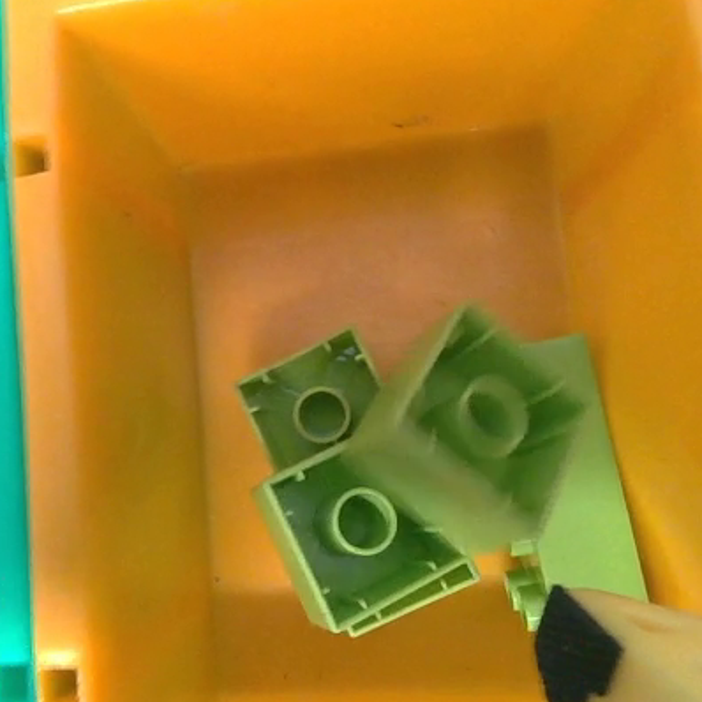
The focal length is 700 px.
> Someone named the side of the lime green studded plastic brick @ column 364, row 565 that the long green lego @ column 470, row 433 is on and got it wrong. Which side did they name, left or right?
left
> Which way should the long green lego @ column 470, row 433 be pushed to move it toward the middle of the photo, left or right?
left
